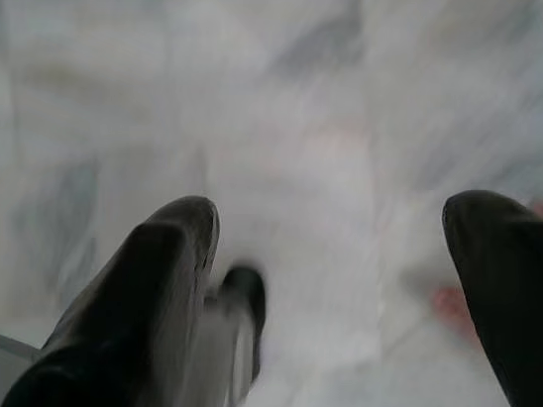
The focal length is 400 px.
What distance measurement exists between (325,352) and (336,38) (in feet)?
1.59

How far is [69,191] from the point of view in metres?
0.68

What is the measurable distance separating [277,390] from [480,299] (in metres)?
0.61

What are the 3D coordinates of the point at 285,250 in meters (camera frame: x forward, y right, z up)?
(0.626, 0.023, -0.072)

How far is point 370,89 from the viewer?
0.61m

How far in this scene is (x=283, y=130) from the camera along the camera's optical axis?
62.5 cm

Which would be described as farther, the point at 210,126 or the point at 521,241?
the point at 210,126

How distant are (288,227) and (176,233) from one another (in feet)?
1.82

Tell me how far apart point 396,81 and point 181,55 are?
1.122 ft

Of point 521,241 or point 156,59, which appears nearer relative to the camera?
point 521,241

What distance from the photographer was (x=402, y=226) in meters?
0.60

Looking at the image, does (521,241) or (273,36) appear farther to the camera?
(273,36)

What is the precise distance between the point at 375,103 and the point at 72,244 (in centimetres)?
54.3

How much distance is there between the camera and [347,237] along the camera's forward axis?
614 mm

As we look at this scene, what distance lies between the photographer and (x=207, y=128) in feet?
2.10

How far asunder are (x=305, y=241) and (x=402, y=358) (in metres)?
0.23

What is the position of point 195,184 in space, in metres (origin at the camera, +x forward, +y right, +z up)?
(0.643, -0.121, 0.030)

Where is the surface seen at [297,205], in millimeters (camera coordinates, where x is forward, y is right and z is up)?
(624, 41, -3)

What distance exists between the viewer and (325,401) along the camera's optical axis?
2.032ft

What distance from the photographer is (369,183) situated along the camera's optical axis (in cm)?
61.1

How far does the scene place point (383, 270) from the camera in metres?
0.61
